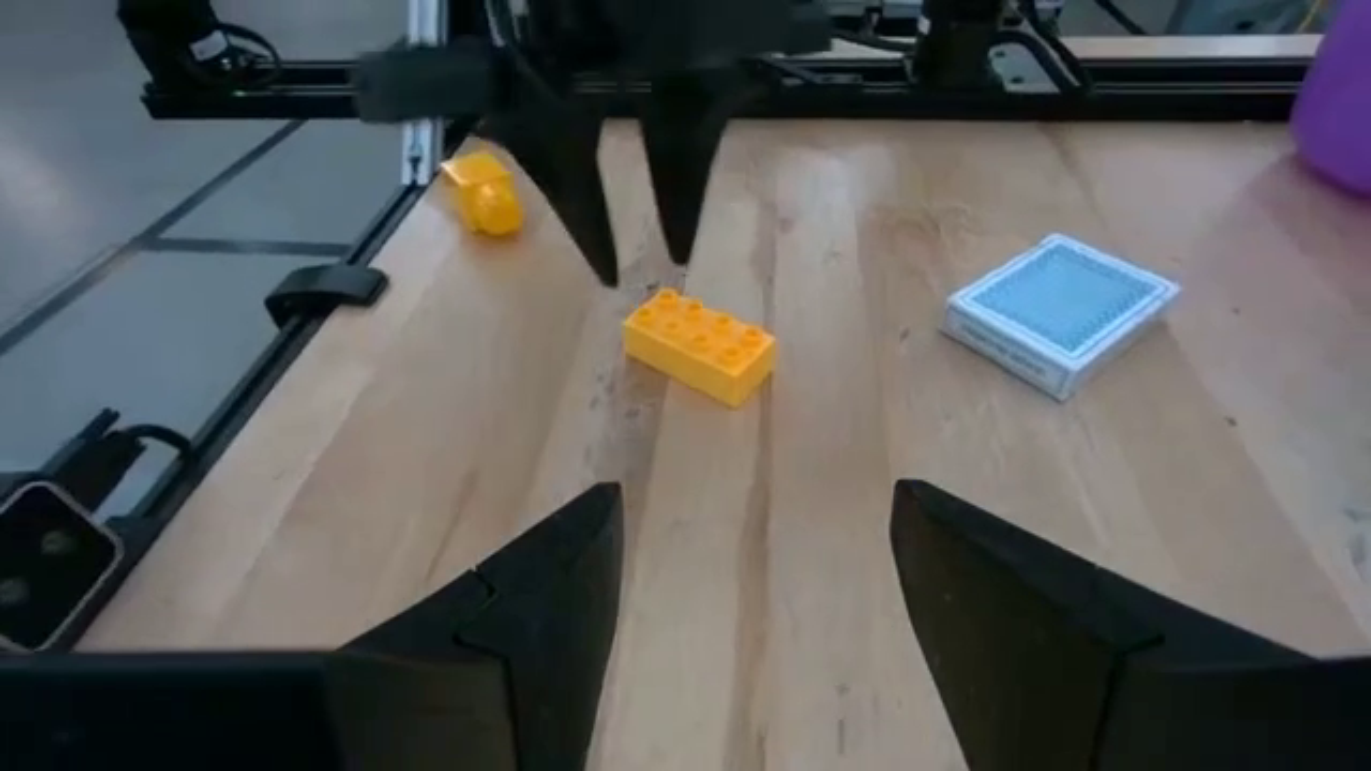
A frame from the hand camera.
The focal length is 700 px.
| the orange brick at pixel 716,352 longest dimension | 6.8 centimetres. |
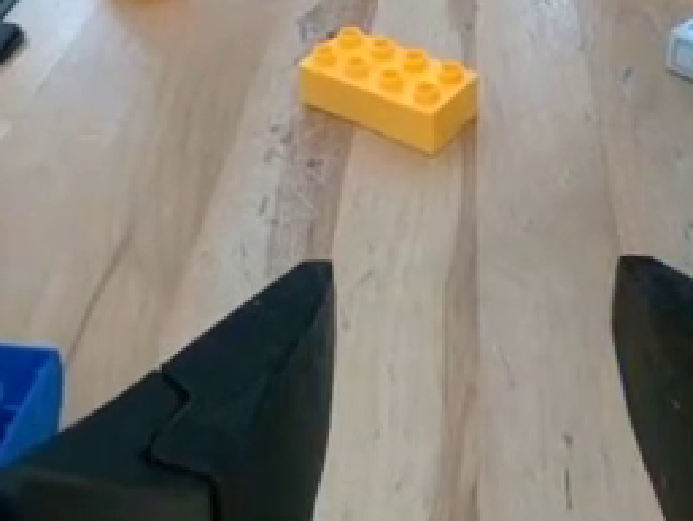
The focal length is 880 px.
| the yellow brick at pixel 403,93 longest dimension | 6.9 centimetres. |
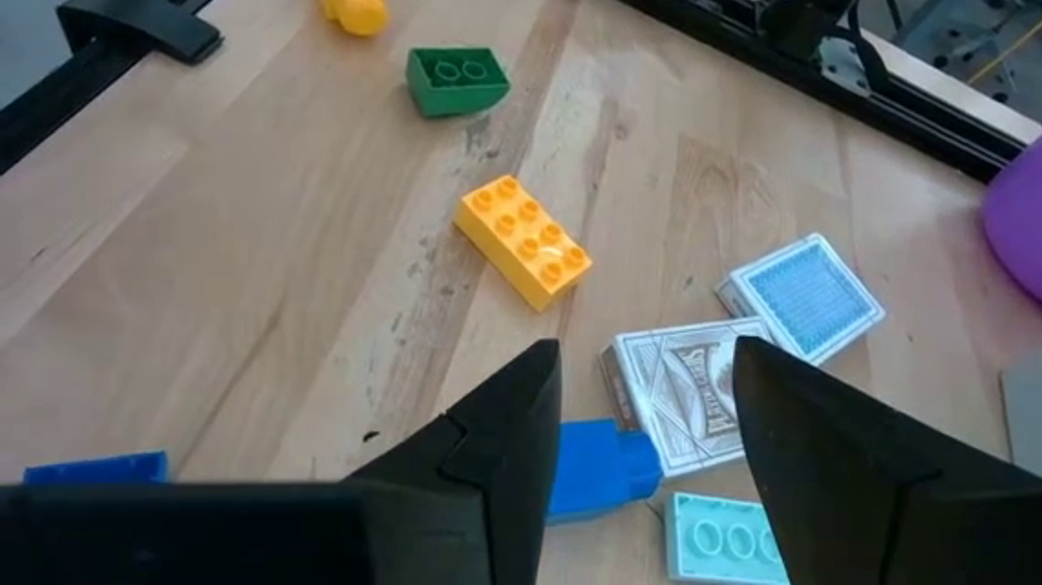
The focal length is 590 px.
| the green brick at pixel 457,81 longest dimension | 5.4 centimetres. |
